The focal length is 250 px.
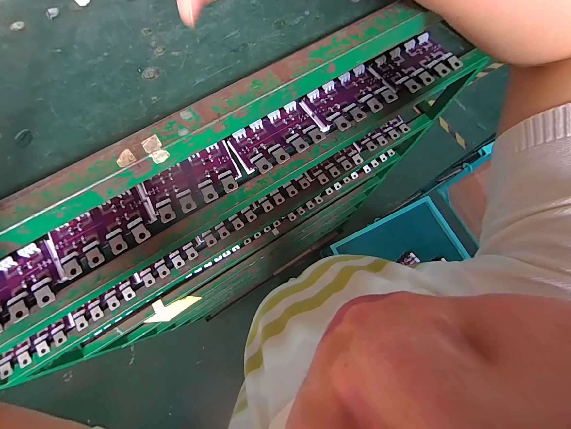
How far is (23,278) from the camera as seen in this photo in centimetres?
26.5

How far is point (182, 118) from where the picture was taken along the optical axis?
0.159 m

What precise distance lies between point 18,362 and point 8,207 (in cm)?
37.6

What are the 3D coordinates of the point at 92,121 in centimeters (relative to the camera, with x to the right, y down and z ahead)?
(-12.8, -6.2, 16.9)

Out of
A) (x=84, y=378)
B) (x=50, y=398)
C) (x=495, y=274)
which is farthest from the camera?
(x=84, y=378)

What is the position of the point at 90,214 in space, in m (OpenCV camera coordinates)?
(-0.219, 0.000, 0.285)

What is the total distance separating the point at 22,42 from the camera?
0.192 metres

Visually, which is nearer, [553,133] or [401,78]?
[553,133]

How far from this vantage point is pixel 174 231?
28.0 cm

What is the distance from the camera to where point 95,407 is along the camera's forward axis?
1.409 m

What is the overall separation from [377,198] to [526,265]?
4.664ft

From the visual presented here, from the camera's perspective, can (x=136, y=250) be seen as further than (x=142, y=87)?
Yes

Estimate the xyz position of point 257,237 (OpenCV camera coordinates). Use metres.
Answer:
(-0.062, 0.051, 0.557)

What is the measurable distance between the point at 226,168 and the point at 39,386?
1673mm

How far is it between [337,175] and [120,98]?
13.22 inches

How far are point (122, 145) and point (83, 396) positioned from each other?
1878 mm

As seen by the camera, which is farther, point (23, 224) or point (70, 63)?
point (70, 63)

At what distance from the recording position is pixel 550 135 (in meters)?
0.188

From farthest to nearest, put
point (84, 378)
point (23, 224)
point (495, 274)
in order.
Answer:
1. point (84, 378)
2. point (495, 274)
3. point (23, 224)

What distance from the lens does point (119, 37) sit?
192 mm

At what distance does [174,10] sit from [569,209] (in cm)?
32.3

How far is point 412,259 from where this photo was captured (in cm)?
112.2

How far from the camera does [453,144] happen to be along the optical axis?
1.670 m
